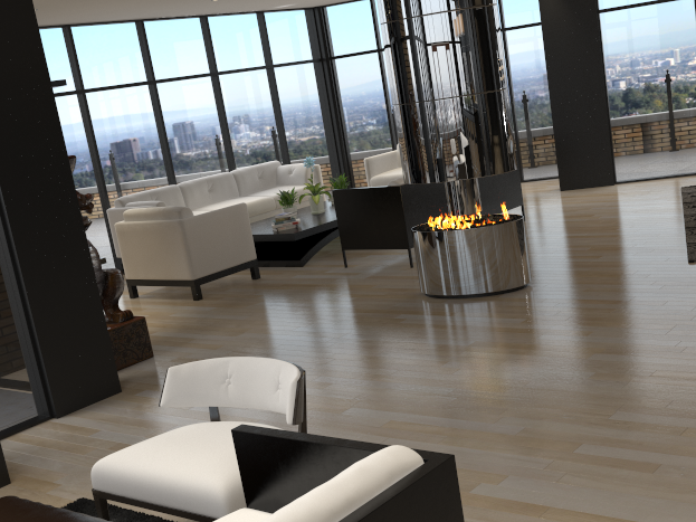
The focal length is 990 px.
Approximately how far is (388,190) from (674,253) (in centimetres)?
255

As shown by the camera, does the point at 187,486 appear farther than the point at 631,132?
No

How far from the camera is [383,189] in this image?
29.1 feet

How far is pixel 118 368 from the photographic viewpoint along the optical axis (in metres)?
6.99

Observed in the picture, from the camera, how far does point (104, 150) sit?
11.2 meters

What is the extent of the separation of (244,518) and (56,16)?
7.96 meters

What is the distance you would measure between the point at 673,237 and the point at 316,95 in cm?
672

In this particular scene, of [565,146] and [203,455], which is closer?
[203,455]

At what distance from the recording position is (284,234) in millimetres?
9797

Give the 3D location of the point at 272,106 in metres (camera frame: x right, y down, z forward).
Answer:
(-1.00, -2.03, 13.20)

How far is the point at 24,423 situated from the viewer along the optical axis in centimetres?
602

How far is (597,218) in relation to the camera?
9811 millimetres

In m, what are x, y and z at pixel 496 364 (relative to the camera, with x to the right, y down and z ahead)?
(0.86, 0.60, 5.68)

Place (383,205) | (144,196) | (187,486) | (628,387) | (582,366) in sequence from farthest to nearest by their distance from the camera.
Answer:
(144,196) > (383,205) > (582,366) > (628,387) > (187,486)

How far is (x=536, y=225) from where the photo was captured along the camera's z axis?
9990 millimetres

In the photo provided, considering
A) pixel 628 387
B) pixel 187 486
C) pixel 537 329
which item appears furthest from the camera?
pixel 537 329

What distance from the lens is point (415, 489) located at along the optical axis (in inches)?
95.2

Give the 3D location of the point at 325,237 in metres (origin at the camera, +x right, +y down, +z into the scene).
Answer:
(-0.22, -0.23, 10.06)

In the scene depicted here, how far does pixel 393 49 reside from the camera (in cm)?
725

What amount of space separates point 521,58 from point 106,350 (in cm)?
841

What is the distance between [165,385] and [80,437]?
170cm

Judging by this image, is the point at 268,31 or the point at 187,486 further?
the point at 268,31

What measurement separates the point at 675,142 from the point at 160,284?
629 centimetres
